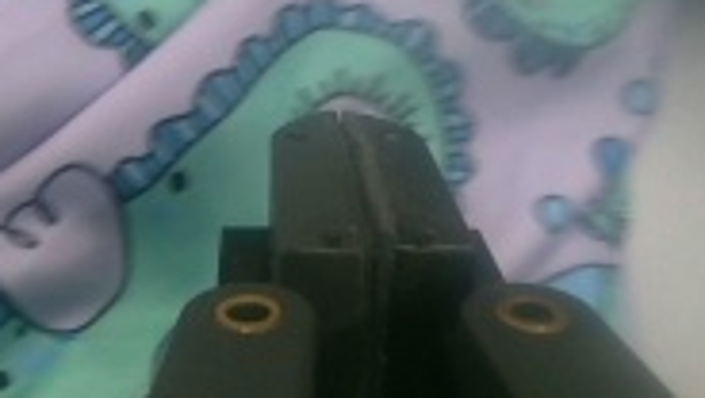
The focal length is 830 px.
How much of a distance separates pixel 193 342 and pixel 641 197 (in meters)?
0.140

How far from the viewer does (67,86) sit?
0.095 m

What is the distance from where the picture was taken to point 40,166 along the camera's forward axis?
0.092 meters

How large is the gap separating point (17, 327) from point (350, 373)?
1.47 inches

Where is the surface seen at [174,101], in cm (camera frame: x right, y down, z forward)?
(-2.2, -1.2, 9.9)

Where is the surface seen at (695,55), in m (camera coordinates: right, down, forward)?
(0.084, -0.036, 0.216)

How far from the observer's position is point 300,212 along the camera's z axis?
0.085 metres

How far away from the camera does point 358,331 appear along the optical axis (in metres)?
0.082

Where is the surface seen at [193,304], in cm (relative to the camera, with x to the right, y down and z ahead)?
(-1.5, 1.0, 7.5)

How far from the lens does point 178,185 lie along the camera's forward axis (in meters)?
0.100

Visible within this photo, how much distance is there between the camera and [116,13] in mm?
99

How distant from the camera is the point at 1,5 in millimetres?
94

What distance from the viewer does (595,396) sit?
66mm

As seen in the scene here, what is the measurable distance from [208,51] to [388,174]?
29 mm

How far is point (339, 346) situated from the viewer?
8.1 cm

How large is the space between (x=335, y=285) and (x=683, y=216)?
13.0cm
